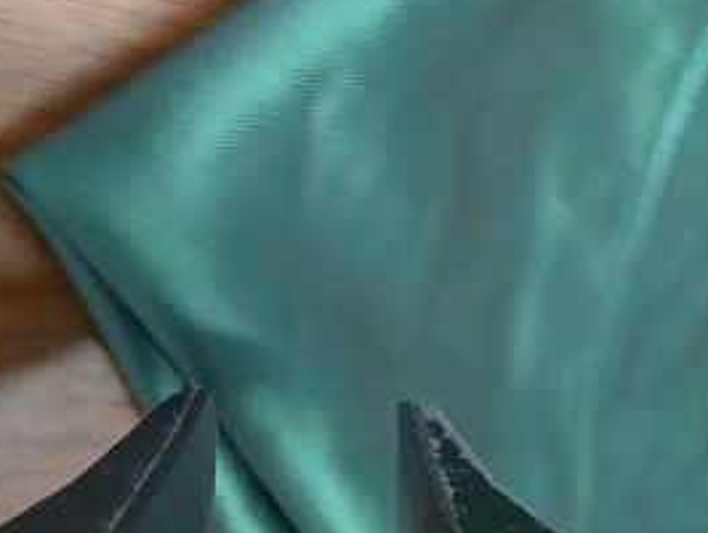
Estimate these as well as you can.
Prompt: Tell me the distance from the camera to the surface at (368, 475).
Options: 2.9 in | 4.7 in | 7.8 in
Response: 7.8 in

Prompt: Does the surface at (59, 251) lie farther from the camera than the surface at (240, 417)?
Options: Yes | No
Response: No

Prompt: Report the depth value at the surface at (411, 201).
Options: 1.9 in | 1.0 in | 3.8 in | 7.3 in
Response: 7.3 in

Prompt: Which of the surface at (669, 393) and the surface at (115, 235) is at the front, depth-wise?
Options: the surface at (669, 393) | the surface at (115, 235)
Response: the surface at (115, 235)

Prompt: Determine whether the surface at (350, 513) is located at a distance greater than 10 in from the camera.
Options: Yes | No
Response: No

